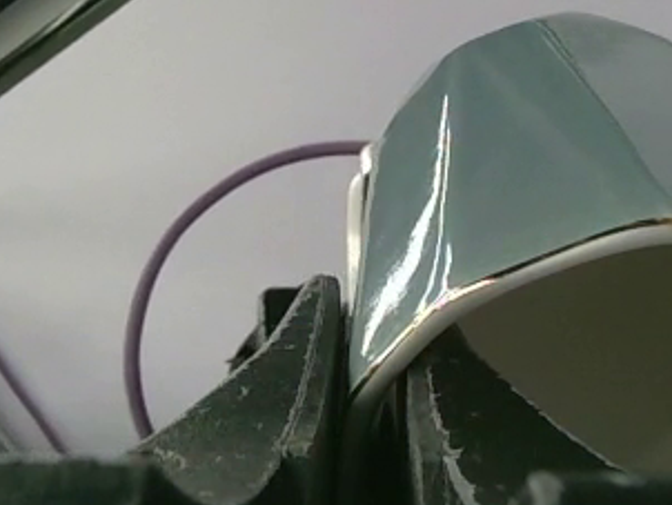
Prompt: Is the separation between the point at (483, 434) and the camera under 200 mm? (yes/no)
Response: Yes

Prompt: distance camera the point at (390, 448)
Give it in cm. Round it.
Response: About 11 cm.

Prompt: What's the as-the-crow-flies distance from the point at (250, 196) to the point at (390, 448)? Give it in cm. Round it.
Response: I get 77 cm.

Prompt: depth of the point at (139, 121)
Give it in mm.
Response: About 872 mm from the camera.

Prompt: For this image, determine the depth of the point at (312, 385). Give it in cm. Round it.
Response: 10 cm or so.

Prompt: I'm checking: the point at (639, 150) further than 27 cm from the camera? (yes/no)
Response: No

